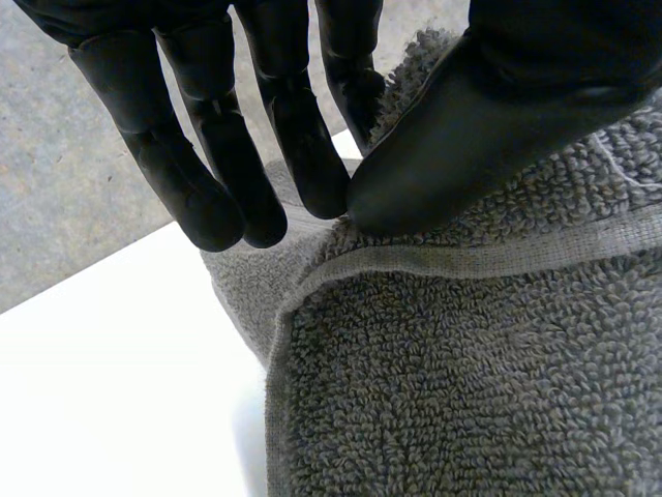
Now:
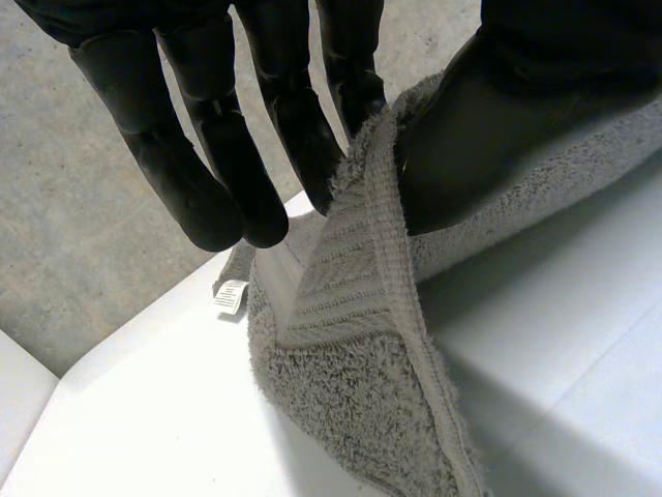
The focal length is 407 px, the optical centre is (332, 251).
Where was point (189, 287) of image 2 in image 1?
[62, 294]
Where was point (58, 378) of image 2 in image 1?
out of view
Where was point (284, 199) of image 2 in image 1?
hidden
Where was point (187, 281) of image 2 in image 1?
[63, 285]
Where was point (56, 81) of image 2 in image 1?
out of view
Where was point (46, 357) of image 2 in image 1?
out of view
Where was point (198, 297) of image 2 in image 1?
[62, 311]
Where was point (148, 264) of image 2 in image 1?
[22, 263]
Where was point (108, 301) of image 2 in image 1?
out of view
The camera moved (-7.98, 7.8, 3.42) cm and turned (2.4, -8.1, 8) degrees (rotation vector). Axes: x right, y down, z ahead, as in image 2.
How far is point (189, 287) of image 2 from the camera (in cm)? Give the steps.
Same point in image 1: (62, 294)
Lens distortion: small
Corrected for the turn = (62, 294) rotated by (-2.4, 8.1, -8) degrees = (145, 338)
Disparity in y = 338 - 287 = 51 px
Pixels from centre = 338 - 251 = 87 px
Depth = (focal length * move down - pixels from centre * move ahead) / disparity = (407 * 7.8 - 87 * 3.42) / 51 = (3174.6 - 297.54) / 51 = 2877.06 / 51 = 56.4 cm
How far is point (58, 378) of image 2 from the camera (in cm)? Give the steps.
Same point in image 1: out of view, so can't triangulate
Depth by eye ~ 56.6 cm
